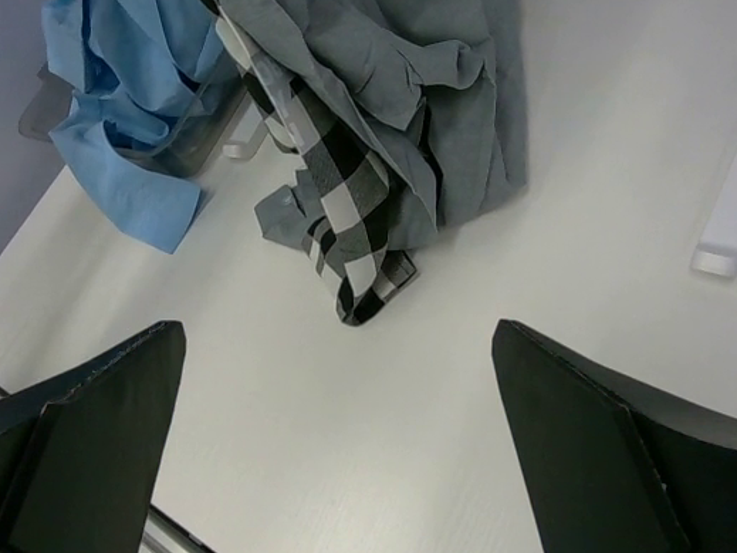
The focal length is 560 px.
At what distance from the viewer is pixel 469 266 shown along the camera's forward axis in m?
0.503

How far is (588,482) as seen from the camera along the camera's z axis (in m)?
0.097

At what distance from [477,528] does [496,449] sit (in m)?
0.057

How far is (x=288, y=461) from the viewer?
18.91 inches

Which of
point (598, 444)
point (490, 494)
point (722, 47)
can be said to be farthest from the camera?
point (722, 47)

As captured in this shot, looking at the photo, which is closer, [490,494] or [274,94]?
[274,94]

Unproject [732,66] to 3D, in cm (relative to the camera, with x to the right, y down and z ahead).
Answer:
(32.5, -18.8, 50.2)

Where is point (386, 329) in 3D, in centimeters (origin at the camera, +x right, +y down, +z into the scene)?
(1.6, 4.7, 50.3)

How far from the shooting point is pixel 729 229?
41.9cm

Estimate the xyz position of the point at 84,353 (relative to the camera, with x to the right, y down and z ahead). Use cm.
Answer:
(-32.4, 8.8, 61.9)

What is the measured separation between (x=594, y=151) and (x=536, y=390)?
448mm

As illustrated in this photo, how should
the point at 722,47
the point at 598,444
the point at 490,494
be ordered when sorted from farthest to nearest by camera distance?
the point at 722,47, the point at 490,494, the point at 598,444

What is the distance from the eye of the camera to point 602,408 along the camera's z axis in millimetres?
91

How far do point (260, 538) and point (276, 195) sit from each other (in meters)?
0.344

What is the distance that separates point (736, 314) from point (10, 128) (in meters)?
0.880

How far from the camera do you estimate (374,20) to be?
0.401 meters

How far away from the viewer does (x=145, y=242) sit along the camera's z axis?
0.662 meters

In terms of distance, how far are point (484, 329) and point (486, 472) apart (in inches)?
4.50

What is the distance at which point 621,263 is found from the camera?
45.9 centimetres

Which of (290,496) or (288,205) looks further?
(288,205)

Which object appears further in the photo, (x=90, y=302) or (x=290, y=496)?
(x=90, y=302)

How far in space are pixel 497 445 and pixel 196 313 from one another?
0.335m

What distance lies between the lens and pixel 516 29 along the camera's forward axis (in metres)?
0.560
